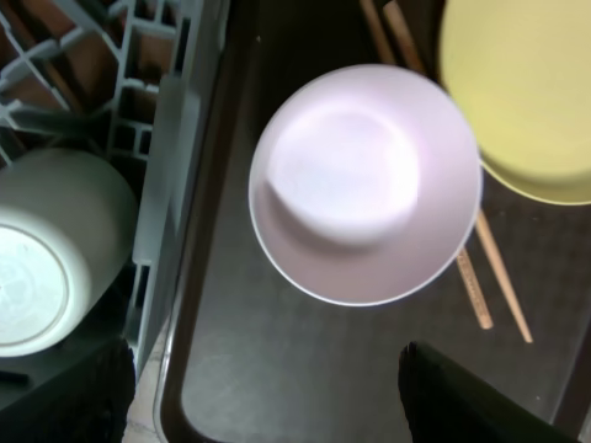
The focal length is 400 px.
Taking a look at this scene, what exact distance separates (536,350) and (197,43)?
299 millimetres

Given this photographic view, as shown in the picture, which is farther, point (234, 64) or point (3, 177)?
point (234, 64)

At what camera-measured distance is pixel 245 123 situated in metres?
0.228

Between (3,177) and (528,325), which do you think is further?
(528,325)

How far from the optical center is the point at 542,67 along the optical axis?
0.842ft

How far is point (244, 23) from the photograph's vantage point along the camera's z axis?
0.218 meters

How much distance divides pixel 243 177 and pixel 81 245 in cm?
11.4

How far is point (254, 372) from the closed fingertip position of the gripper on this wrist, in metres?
0.175

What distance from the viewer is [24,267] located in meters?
0.123

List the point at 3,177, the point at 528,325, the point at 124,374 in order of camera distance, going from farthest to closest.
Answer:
the point at 528,325
the point at 3,177
the point at 124,374

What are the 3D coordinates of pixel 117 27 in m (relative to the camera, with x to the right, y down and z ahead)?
(-0.093, -0.101, 0.201)

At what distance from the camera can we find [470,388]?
0.072 meters

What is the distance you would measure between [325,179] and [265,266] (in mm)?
64

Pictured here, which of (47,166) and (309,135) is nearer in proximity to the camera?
(47,166)

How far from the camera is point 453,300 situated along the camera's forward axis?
27.4 centimetres

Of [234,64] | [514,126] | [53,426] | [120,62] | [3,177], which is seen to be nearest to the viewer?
[53,426]

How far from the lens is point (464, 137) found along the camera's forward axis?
0.210 metres

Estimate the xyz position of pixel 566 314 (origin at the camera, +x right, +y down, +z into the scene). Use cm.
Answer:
(18.9, 6.5, 29.3)

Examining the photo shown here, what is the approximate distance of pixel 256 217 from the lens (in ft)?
0.639

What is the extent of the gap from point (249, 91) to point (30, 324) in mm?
159

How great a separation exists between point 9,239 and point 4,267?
10 millimetres

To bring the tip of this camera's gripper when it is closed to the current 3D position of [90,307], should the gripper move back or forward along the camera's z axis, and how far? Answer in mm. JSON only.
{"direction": "forward", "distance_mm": 45}

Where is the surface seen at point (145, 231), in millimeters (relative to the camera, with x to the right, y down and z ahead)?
(-52, 4, 135)

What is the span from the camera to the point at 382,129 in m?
0.243

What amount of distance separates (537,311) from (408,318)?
0.094m

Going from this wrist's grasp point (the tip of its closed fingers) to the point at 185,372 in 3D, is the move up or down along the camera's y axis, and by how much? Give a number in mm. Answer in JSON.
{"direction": "down", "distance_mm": 61}

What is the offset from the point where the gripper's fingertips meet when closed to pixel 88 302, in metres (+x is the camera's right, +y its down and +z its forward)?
(-0.065, -0.005, 0.042)
